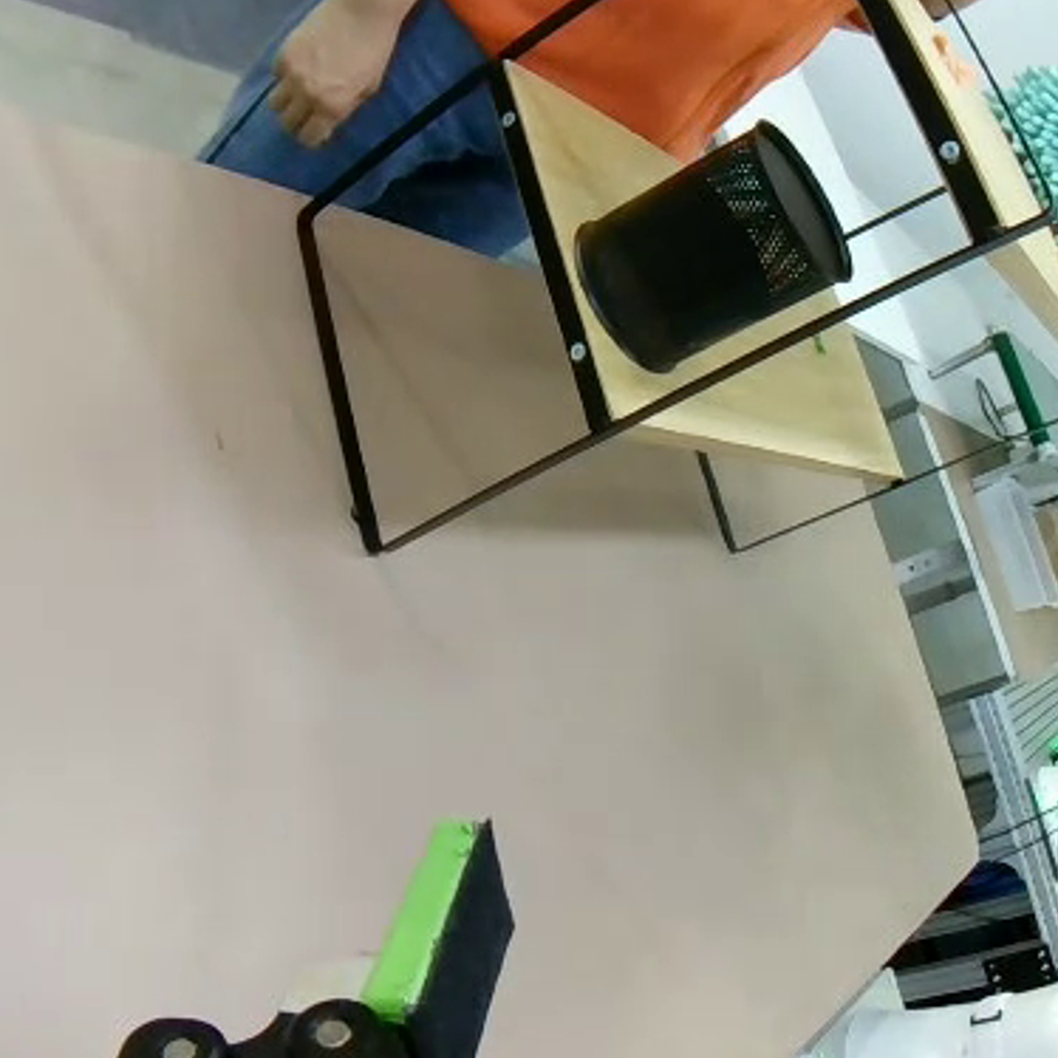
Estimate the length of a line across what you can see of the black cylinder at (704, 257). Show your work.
Physical size ≈ 10.9 cm
Edge pixels: (599, 319), (821, 190)
Size in the image = √((821 - 599)² + (319 - 190)²) = 257 px
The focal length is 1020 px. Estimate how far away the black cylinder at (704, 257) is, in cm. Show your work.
Distance from the camera = focal length × physical size / size in the image = 1020 × 10.9 / 257 = 43.3 cm
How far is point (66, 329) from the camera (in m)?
0.41
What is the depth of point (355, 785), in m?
0.48
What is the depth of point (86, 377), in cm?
41.9
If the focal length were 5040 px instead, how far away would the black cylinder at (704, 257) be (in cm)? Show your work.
Distance from the camera = focal length × physical size / size in the image = 5040 × 10.9 / 257 = 213.8 cm
